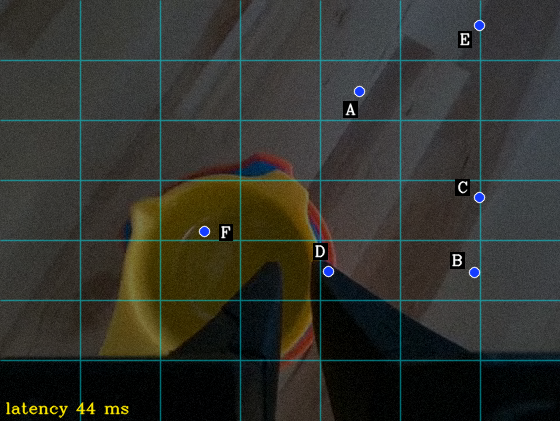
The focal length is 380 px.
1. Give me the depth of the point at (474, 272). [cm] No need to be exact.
I'd estimate 21 centimeters.
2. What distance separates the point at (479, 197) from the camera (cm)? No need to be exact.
Approximately 21 centimeters.
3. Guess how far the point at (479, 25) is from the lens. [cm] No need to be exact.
23 centimeters or so.
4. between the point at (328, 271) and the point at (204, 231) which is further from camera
The point at (204, 231) is deeper.
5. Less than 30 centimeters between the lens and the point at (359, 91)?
Yes
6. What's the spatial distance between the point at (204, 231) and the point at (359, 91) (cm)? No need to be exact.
It comes to 12 centimeters.
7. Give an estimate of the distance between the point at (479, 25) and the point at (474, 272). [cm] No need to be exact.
They're about 15 centimeters apart.
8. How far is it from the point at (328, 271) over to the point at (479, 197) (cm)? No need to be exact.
It's about 15 centimeters.
